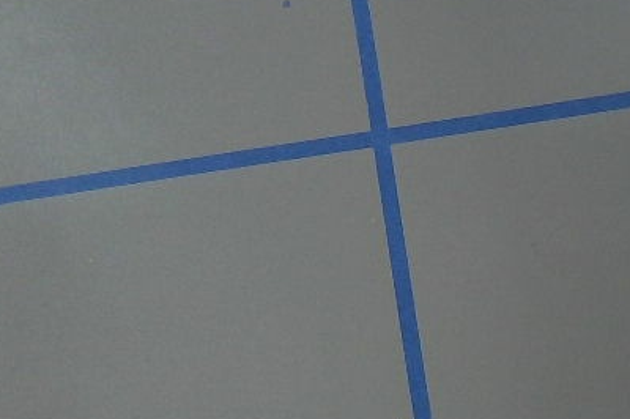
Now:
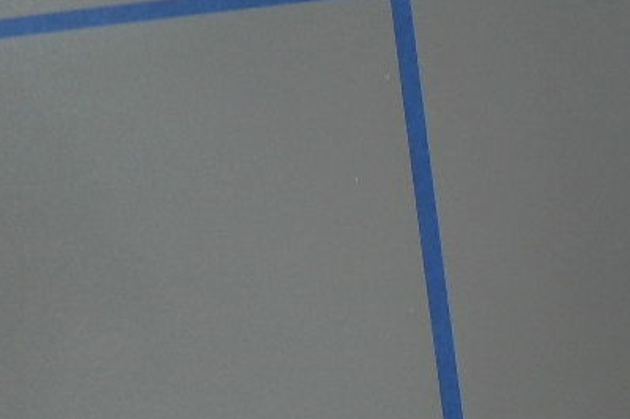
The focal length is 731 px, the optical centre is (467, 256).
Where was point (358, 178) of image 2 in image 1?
[349, 309]
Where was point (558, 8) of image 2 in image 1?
[519, 155]
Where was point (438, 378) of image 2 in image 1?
out of view
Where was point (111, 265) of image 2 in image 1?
[130, 395]
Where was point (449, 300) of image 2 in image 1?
[433, 415]
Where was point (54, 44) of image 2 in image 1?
[83, 202]
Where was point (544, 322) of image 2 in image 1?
out of view
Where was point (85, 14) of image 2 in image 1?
[110, 176]
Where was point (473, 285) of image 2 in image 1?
[453, 402]
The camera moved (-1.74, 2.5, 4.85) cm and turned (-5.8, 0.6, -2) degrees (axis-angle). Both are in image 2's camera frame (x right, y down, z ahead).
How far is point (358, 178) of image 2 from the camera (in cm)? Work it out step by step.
Match in image 1: (349, 309)
Lens distortion: small
Corrected for the turn = (349, 309) rotated by (5.8, -0.6, 2) degrees = (341, 231)
Shift in y = 231 - 178 = 53 px
Pixels from centre = 231 - 256 = -25 px
Depth = (focal length * move down - pixels from centre * move ahead) / shift = (731 * 2.5 - (-25) * 4.85) / 53 = (1827.5 - (-121.25)) / 53 = 1948.75 / 53 = 36.8 cm
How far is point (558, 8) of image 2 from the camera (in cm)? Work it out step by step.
Match in image 1: (519, 155)
Lens distortion: small
Corrected for the turn = (519, 155) rotated by (5.8, -0.6, 2) degrees = (517, 80)
Shift in y = 80 - 8 = 72 px
Pixels from centre = 80 - 256 = -176 px
Depth = (focal length * move down - pixels from centre * move ahead) / shift = (731 * 2.5 - (-176) * 4.85) / 72 = (1827.5 - (-853.6)) / 72 = 2681.1 / 72 = 37.2 cm
